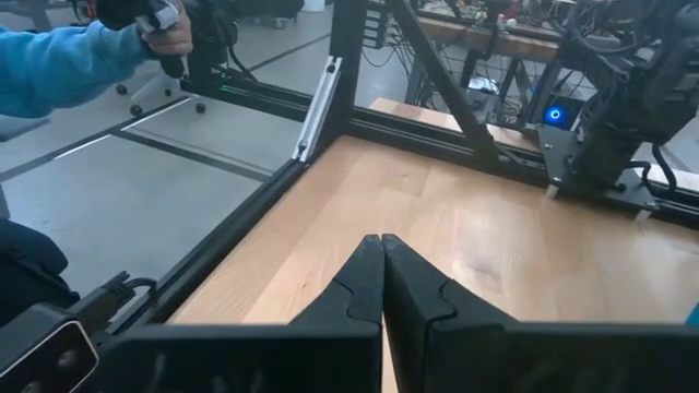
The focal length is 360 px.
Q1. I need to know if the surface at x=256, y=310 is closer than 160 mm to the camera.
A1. nope

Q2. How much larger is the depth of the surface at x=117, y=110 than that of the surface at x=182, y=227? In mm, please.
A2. 774 mm

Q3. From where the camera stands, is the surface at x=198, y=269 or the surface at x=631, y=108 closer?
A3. the surface at x=198, y=269

